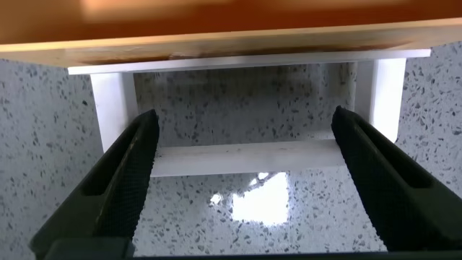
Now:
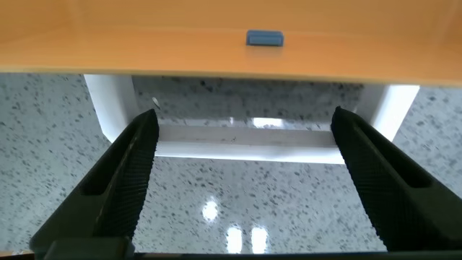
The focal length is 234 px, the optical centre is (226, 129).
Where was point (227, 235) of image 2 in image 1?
out of view
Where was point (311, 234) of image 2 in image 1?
out of view
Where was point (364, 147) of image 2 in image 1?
on the gripper
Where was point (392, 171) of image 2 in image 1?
on the gripper
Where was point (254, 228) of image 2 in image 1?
out of view
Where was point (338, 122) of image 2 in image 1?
on the gripper
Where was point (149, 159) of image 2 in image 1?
on the gripper
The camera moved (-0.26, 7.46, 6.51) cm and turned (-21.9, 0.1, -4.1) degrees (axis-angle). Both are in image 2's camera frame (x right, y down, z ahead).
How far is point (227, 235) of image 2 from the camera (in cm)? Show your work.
In image 1: out of view, so can't triangulate
Estimated depth ≈ 20.7 cm
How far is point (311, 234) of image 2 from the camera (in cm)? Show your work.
In image 1: out of view, so can't triangulate
Estimated depth ≈ 20.3 cm
